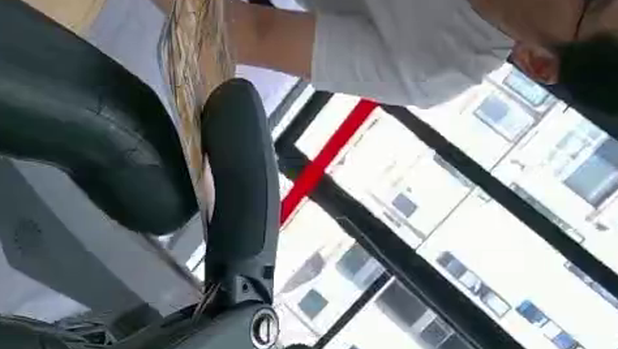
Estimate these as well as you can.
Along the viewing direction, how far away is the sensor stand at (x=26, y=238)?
About 1282 millimetres from the camera.

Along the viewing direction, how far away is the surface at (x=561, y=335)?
About 3195 millimetres from the camera.

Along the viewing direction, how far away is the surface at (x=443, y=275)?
About 3315 millimetres from the camera.

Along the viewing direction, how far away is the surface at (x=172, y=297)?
About 1271 millimetres from the camera.

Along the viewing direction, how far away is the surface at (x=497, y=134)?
About 3292 millimetres from the camera.

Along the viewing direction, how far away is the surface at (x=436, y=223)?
About 3426 millimetres from the camera.

